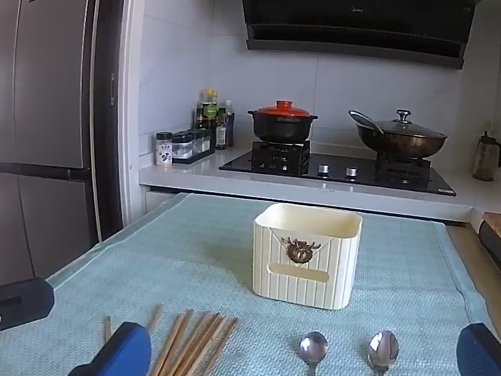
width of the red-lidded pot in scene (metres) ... 0.20
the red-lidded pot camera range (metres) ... 1.24
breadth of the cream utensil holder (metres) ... 0.16
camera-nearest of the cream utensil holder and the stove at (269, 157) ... cream utensil holder
